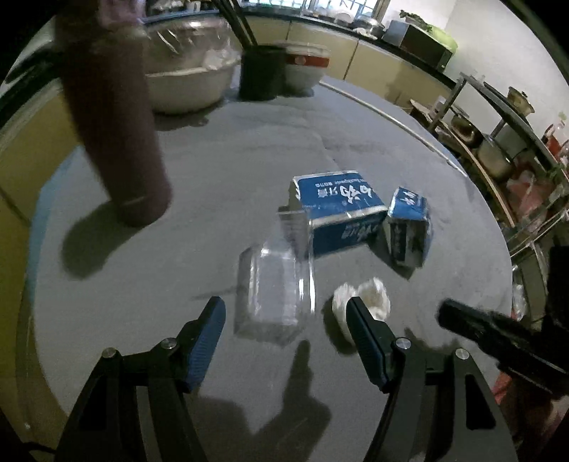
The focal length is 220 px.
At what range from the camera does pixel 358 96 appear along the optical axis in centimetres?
45.0

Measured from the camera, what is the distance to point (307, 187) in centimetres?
19.1

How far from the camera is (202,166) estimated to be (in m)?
0.230

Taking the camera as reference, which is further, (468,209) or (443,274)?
(468,209)

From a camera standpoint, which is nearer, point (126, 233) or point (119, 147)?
point (119, 147)

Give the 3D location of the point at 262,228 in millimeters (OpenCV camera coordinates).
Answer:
(-21, -15, 206)

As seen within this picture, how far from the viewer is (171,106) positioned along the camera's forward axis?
25.2 cm

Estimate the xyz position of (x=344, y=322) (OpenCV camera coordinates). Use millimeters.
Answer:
(50, 66, 171)

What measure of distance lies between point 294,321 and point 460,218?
0.349 m

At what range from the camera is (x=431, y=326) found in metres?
0.189

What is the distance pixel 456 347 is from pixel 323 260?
20.5 cm

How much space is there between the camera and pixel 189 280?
0.554 ft

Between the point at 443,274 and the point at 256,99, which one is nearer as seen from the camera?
the point at 443,274

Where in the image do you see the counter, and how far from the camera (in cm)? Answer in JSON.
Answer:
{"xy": [213, 185], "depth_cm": 22.0}

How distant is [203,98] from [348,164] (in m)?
0.241

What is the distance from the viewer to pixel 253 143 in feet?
0.872

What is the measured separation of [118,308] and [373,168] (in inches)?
13.91

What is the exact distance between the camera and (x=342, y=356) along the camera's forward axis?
6.39 inches
